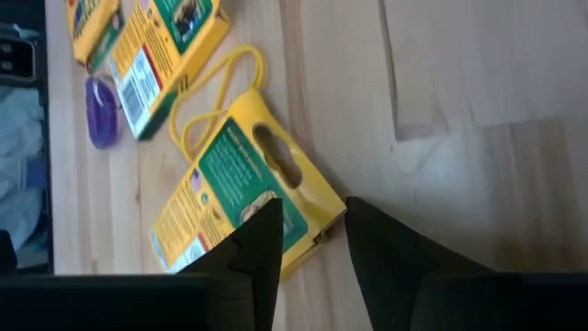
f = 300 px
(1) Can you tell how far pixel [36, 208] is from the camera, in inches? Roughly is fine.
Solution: 13 in
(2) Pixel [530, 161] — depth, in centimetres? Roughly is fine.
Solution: 8 cm
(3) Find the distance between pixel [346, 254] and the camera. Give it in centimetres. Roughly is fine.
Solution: 11 cm
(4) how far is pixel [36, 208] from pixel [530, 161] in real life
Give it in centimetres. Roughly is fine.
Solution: 43 cm
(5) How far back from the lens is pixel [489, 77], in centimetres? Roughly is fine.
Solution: 9 cm
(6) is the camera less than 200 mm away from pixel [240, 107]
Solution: Yes
